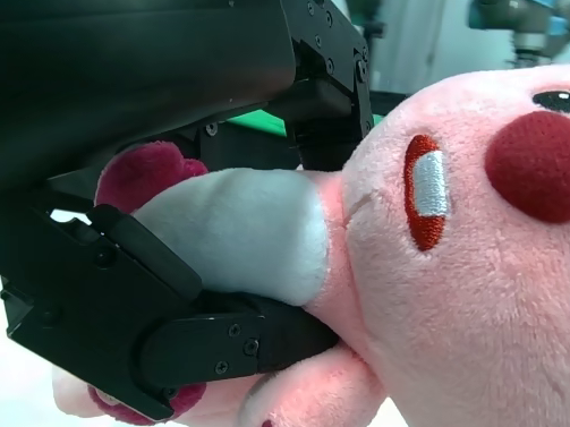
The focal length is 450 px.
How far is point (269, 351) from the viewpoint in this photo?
0.333 ft

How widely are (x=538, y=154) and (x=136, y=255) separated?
0.078 meters

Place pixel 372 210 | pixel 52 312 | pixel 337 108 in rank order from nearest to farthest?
pixel 52 312 < pixel 372 210 < pixel 337 108

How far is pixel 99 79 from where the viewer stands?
0.063 meters

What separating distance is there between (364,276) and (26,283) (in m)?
0.065

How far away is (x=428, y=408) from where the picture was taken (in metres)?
0.093

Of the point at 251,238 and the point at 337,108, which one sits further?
the point at 337,108

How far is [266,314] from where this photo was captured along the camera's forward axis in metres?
0.101

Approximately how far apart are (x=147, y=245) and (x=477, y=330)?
65 millimetres

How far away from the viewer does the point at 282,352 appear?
0.104m

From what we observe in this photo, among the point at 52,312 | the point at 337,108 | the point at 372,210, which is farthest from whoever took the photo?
the point at 337,108

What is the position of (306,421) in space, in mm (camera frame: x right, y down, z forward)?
(5, 45, 98)

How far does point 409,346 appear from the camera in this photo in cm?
9.3

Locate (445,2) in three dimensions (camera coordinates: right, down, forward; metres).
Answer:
(0.695, -0.912, 1.891)

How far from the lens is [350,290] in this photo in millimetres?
104

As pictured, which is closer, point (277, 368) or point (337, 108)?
point (277, 368)

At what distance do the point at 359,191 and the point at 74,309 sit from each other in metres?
0.063

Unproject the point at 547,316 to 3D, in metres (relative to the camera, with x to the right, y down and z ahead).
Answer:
(0.047, 0.018, 0.078)

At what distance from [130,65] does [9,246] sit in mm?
36

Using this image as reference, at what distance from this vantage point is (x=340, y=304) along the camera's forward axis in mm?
105

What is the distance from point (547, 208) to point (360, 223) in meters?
0.037

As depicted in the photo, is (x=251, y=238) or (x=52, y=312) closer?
(x=52, y=312)

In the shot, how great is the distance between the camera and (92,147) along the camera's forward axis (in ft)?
0.226
